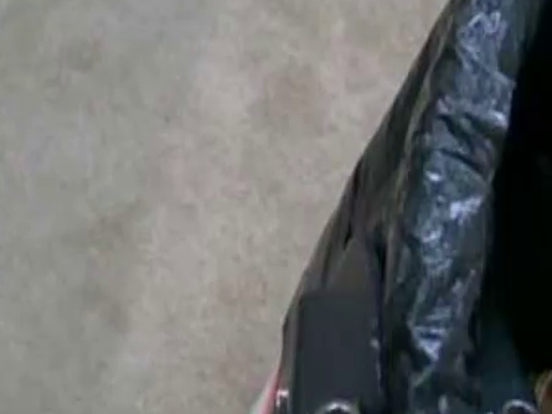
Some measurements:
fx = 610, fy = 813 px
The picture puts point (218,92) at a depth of 27.0 in.
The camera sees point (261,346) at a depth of 20.5 in.
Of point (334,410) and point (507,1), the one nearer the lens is point (334,410).
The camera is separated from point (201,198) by 23.5 in.
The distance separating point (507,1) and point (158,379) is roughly 16.3 in.
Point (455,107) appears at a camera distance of 4.4 in.
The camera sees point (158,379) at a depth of 19.1 in.
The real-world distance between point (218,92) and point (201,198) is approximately 4.9 in.
